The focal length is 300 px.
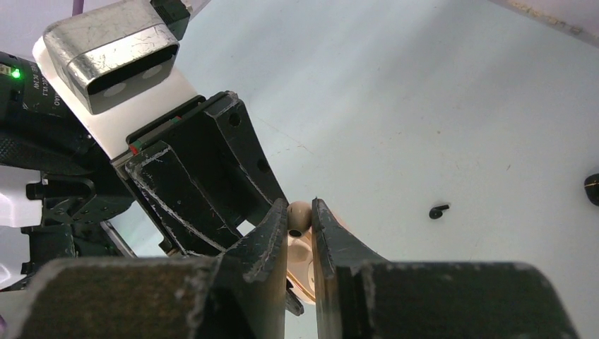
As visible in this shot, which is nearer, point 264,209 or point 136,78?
point 136,78

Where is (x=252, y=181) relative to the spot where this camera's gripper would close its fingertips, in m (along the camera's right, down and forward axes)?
(-0.028, -0.011, 0.028)

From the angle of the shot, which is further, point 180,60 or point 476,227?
point 180,60

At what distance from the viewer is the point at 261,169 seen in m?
0.184

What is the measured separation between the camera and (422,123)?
1.527 ft

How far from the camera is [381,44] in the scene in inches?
20.49

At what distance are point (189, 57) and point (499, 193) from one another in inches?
22.82

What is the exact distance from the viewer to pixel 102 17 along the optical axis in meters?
0.113

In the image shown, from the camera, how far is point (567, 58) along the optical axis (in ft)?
1.487

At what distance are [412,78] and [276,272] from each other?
495 mm

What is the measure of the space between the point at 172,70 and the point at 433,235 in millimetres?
387

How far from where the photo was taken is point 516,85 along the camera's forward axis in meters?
0.456

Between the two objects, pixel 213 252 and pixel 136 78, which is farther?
pixel 213 252

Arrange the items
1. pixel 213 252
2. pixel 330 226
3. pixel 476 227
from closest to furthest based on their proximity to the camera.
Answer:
1. pixel 330 226
2. pixel 213 252
3. pixel 476 227

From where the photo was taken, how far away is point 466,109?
0.459 m

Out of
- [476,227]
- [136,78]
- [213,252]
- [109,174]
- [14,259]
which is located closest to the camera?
[136,78]

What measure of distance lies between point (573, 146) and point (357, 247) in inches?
19.28

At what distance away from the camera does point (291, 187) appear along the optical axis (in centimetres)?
47.4

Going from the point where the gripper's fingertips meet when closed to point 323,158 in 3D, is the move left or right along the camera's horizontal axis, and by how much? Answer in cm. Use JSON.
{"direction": "right", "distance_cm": 3.4}

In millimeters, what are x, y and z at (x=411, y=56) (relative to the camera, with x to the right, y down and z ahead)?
(182, -191, 503)

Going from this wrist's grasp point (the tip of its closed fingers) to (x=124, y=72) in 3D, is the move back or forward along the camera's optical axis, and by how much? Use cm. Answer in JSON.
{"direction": "back", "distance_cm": 3.1}

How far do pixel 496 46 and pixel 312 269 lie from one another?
1.661 feet

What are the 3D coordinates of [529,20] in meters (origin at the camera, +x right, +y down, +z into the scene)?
(0.366, -0.243, 0.485)

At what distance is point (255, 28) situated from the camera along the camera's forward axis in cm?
58.2

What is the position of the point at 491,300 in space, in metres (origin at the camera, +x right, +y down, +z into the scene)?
(0.020, 0.014, 0.032)

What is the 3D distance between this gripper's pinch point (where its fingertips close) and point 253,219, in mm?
75

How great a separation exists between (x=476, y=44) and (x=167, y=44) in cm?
52.0
